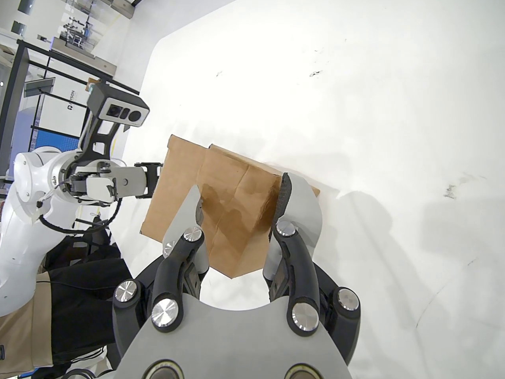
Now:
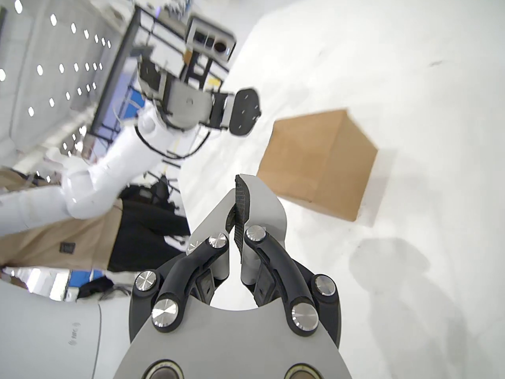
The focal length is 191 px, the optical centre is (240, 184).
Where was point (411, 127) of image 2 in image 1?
[311, 136]
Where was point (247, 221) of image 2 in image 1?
moved
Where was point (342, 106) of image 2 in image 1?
[249, 124]
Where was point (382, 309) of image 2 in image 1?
hidden
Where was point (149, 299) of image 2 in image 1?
on the gripper
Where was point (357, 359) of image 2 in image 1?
hidden
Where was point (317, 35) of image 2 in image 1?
[214, 55]
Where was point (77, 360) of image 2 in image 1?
out of view
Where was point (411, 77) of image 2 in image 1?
[301, 88]
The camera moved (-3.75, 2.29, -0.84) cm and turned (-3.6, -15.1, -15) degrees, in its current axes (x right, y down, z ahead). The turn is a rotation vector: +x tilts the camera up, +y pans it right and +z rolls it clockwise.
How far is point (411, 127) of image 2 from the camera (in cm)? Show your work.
Match in image 1: (311, 136)
Lens distortion: too large to triangulate
Estimated depth ≈ 17.1 cm
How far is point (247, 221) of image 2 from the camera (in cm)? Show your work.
Match in image 1: it moved, so can't triangulate
Estimated depth ≈ 9.4 cm
